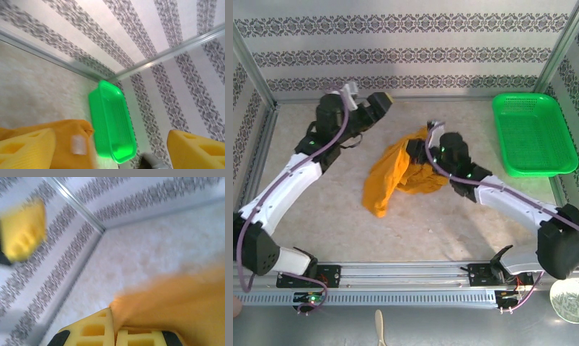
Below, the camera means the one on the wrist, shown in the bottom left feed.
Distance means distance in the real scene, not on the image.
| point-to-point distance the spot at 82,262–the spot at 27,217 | 650 mm |
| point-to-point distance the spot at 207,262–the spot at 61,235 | 630 mm |
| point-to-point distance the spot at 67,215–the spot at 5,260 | 641 mm |
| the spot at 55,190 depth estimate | 670 mm |
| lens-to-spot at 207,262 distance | 320 mm |
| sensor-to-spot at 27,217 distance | 137 mm |
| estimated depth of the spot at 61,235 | 703 mm |
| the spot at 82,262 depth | 779 mm |
